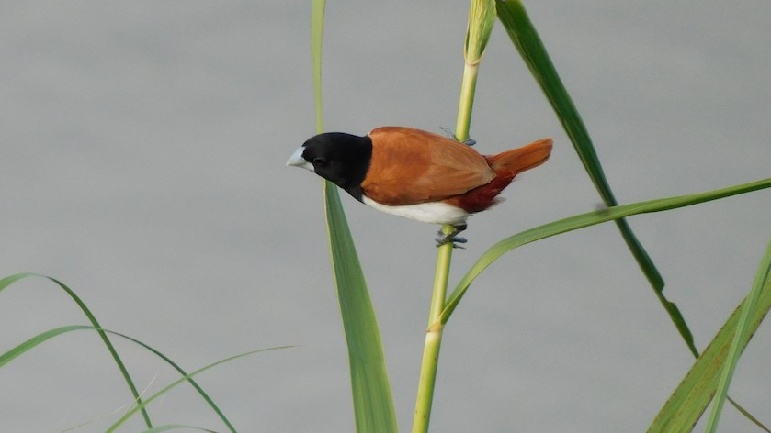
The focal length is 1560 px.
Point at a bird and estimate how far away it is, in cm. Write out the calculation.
Pixel: (418, 172)
Opposite edges: (288, 160), (544, 160)
Size in the image = 544 - 288 = 256 px
Real size ~ 11.4 cm
Distance from the camera = focal length * real size / size in the image = 1560 * 11.4 / 256 = 69.5 cm
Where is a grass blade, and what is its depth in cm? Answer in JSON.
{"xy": [582, 141], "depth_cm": 61.5}
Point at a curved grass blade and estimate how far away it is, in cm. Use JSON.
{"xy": [367, 403], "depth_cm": 65.5}
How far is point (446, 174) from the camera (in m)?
0.68
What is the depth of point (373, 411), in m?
0.66
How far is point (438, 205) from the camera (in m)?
0.69
